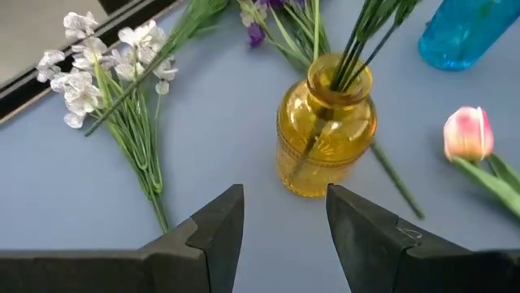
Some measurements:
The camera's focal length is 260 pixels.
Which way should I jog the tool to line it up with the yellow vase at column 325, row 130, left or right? Should be right.
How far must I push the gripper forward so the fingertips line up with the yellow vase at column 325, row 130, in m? About 0.050 m.
